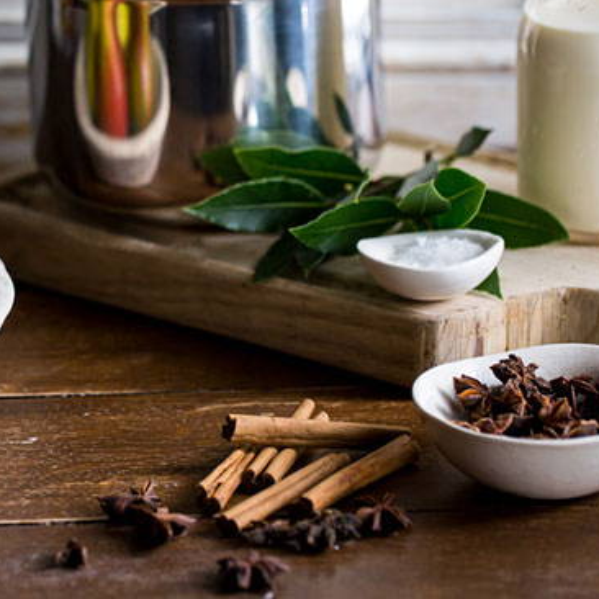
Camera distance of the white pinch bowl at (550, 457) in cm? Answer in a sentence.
It's roughly 81.6 centimetres from the lens.
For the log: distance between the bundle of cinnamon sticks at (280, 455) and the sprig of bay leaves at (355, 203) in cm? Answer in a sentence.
The distance is about 13.2 centimetres.
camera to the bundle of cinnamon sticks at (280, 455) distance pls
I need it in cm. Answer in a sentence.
I'd say 86.5 centimetres.
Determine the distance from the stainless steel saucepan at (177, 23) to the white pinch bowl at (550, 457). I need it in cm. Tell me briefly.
Looks like 26.4 centimetres.
